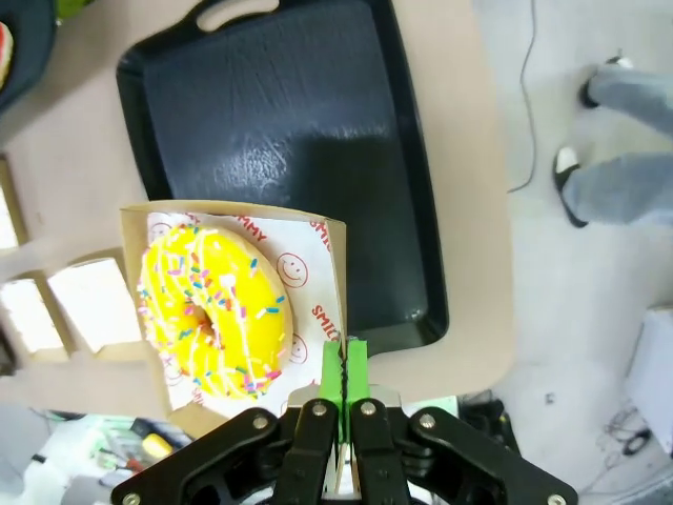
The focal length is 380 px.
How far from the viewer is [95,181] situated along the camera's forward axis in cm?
39.7

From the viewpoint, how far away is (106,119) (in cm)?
36.8

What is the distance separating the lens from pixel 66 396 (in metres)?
0.553

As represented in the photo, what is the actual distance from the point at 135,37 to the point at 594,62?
1.389 m

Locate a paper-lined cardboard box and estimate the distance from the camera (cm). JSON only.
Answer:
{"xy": [317, 247], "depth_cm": 15.3}

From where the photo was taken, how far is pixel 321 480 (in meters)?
0.078

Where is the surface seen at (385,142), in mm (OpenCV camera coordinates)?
(46, -114, 356)

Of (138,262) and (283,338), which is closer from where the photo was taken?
(283,338)

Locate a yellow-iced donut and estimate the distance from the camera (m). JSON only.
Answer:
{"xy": [216, 309], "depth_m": 0.155}

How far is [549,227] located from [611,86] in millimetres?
568

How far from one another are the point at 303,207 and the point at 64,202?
32.9 centimetres

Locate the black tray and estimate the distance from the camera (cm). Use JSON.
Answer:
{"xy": [296, 138], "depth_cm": 36.0}

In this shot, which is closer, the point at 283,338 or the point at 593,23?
the point at 283,338

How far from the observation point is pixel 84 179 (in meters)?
0.396

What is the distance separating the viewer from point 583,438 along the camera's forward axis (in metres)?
1.606

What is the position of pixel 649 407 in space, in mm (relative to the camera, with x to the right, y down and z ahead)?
(1451, 685, 1248)

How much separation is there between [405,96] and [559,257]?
123.7 cm

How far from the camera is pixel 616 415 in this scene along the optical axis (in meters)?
1.536

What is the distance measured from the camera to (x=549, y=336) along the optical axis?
1401mm

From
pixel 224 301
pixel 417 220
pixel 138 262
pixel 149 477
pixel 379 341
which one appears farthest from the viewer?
pixel 379 341
